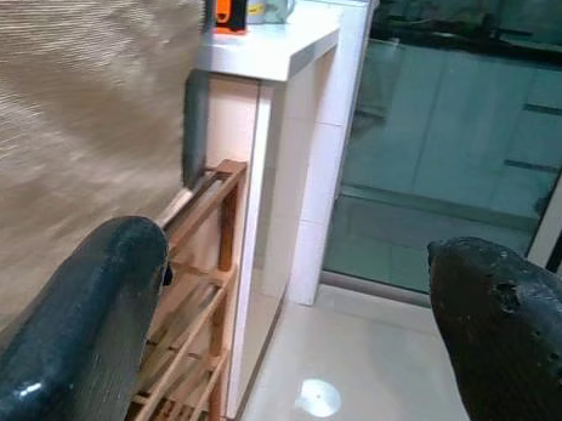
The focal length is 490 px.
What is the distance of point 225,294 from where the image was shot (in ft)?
2.53

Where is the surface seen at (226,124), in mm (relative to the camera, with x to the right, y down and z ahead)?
(-78, -123, 693)

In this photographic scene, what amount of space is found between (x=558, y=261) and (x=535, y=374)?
56.46 inches

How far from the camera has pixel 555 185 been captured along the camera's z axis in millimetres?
1267

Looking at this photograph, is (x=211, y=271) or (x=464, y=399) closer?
(x=464, y=399)

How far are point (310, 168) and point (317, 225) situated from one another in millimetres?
159

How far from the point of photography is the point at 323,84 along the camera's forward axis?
109.6 cm

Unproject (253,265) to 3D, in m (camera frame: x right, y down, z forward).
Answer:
(-0.046, 0.087, 0.798)

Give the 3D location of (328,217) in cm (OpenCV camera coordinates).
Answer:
(11.8, 1.7, 125.8)

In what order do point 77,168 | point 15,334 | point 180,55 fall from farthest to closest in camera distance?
point 180,55
point 77,168
point 15,334

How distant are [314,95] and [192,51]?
2.004 feet

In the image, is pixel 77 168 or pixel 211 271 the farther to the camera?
pixel 211 271

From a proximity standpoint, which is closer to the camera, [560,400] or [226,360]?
[560,400]

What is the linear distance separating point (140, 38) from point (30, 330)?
1.064ft

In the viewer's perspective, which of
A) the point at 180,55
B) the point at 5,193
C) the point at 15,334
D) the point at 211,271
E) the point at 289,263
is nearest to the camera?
the point at 15,334

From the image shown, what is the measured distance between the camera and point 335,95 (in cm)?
111.5

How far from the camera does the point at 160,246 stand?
98 millimetres

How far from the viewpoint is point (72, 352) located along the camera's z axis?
0.06 metres

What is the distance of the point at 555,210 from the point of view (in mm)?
1258

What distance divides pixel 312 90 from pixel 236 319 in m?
0.47

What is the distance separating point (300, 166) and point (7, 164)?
0.82m

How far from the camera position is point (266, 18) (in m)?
0.93

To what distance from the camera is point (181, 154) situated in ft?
1.62
